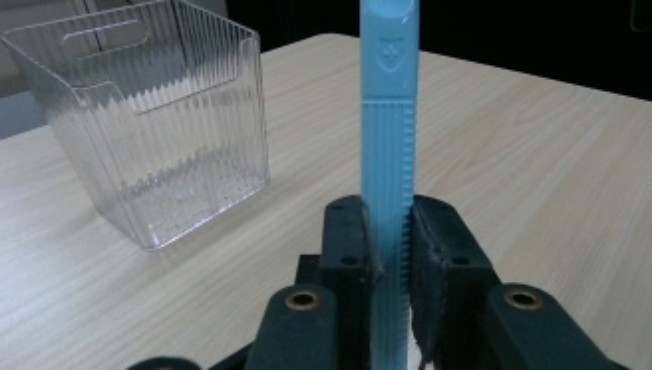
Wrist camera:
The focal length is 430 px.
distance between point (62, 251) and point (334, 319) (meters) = 0.259
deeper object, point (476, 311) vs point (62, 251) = point (62, 251)
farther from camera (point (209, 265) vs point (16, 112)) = point (16, 112)
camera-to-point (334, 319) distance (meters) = 0.062
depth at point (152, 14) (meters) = 0.293
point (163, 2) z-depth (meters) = 0.294
